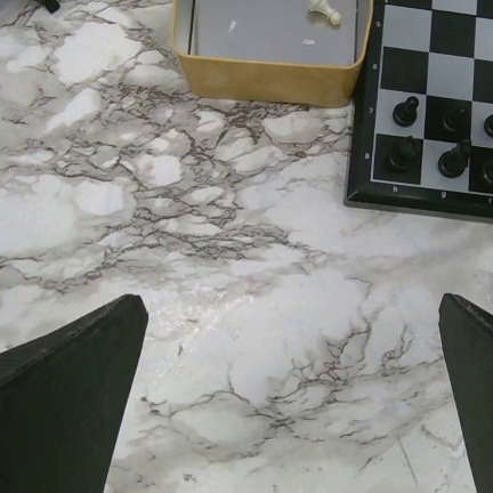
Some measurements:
Query: The gold tin seen at (x=272, y=78) is how far from the camera, in cm? Tell me briefly.
Result: Roughly 30.7 centimeters from the viewpoint.
Query: Would you say the gold tin seen at (x=272, y=78) is left or right of the gripper? Tell me briefly.
Result: The gold tin seen at (x=272, y=78)? left.
